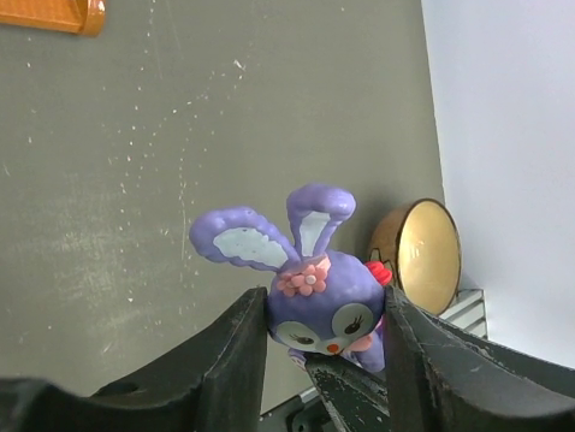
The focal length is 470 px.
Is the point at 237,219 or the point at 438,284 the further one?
the point at 438,284

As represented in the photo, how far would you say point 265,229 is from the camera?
4.58 inches

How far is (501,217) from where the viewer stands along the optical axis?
64.8cm

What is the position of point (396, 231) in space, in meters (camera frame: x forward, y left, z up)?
(0.472, -0.111, -0.016)

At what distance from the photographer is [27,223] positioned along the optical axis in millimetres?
306

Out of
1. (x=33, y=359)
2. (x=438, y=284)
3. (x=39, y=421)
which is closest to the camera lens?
(x=39, y=421)

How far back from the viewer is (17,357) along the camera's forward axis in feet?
0.975

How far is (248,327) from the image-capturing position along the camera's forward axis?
0.354ft

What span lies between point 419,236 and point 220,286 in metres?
0.240

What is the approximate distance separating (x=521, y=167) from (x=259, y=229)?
602mm

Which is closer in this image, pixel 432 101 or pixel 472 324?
pixel 432 101

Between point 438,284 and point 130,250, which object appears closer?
point 130,250

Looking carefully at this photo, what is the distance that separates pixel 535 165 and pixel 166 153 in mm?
482

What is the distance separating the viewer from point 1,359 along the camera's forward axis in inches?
11.50

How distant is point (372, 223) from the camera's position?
0.538m

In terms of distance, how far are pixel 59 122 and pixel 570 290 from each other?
62.1 centimetres

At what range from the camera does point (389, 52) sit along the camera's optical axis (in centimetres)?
57.7

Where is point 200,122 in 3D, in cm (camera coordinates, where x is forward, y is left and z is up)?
(39.5, 7.1, 7.6)

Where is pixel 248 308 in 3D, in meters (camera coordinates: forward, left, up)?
(0.121, 0.010, -0.024)

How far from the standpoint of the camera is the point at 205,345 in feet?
0.315

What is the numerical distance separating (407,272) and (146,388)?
0.465 m

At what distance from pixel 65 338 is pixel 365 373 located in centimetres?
24.2

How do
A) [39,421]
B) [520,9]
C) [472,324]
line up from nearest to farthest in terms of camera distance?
[39,421] → [520,9] → [472,324]
